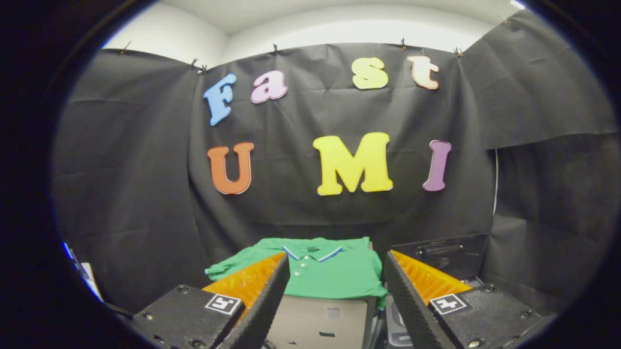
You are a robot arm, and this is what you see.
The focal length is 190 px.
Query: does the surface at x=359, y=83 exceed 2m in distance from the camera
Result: No
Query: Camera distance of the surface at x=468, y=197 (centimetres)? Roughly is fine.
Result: Approx. 78cm
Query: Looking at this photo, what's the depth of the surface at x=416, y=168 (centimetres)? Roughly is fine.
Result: Approx. 88cm
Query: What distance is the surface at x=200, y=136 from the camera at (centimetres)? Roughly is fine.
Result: Approx. 110cm
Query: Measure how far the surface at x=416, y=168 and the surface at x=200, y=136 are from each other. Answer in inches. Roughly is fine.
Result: Approx. 52in
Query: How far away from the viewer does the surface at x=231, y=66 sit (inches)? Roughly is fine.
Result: Approx. 42in
